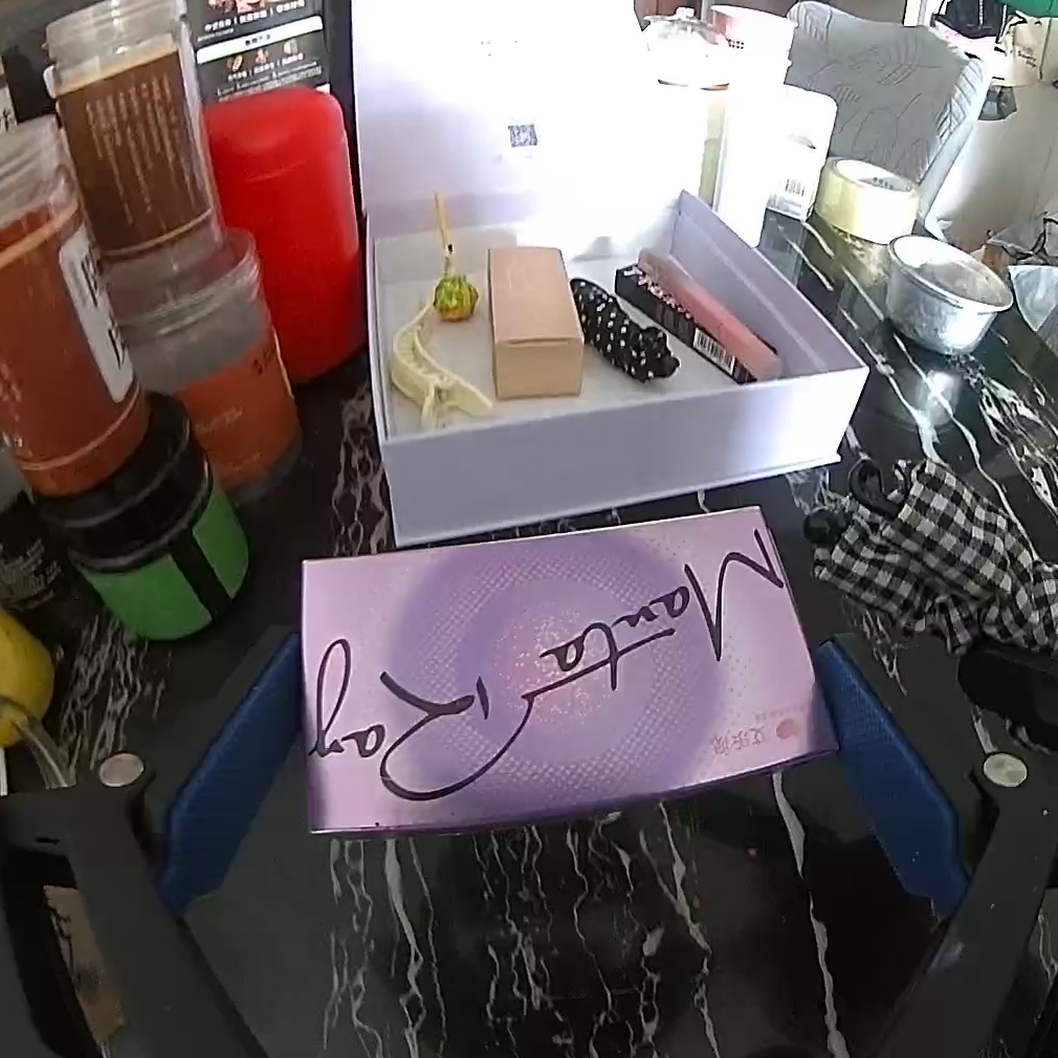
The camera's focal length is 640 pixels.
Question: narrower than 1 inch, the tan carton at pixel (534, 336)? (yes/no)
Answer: No.

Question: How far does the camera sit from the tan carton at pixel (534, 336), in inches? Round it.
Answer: I'd estimate 12 inches.

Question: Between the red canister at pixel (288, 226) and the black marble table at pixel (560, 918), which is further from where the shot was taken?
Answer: That would be the red canister.

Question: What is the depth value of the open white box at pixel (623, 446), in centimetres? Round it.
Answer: About 26 centimetres.

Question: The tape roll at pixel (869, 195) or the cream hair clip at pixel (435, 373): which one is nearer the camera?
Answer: It's the cream hair clip.

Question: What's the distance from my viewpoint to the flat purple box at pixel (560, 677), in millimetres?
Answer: 101 millimetres, roughly.

